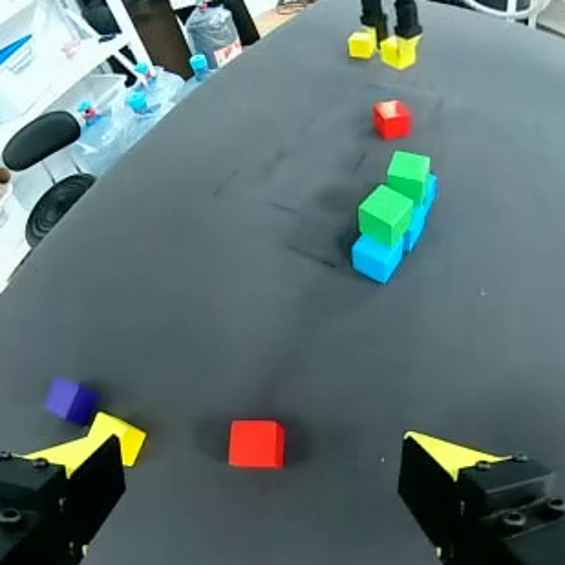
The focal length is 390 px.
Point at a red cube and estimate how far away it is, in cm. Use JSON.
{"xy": [255, 439], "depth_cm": 23.4}
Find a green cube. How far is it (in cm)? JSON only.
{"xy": [384, 211], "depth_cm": 25.9}
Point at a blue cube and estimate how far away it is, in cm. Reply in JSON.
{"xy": [377, 260], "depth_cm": 27.8}
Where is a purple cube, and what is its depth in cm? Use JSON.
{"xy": [72, 403], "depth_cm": 27.8}
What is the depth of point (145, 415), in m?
0.290
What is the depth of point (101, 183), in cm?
45.1
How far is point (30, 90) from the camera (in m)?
1.081
